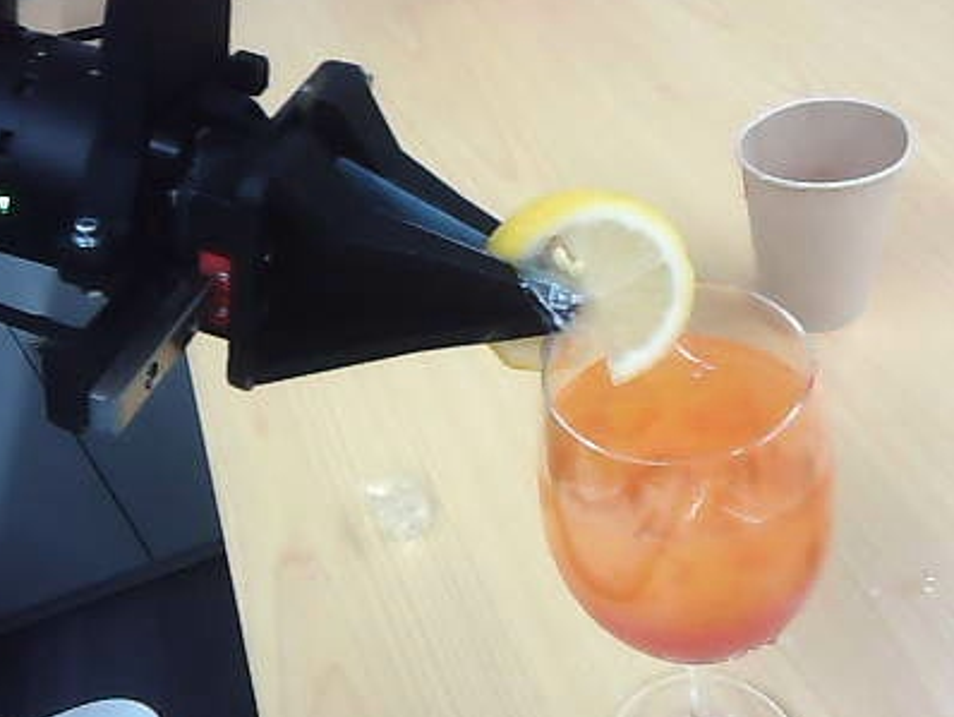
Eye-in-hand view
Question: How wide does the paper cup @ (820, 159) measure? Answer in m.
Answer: 0.059 m or so.

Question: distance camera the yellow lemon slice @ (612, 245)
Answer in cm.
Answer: Estimated at 26.1 cm.

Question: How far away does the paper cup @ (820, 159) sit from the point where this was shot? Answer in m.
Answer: It's roughly 0.533 m from the lens.

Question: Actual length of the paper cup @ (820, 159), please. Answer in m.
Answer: around 0.110 m

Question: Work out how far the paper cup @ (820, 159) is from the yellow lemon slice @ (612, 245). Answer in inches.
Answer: I get 12.3 in.

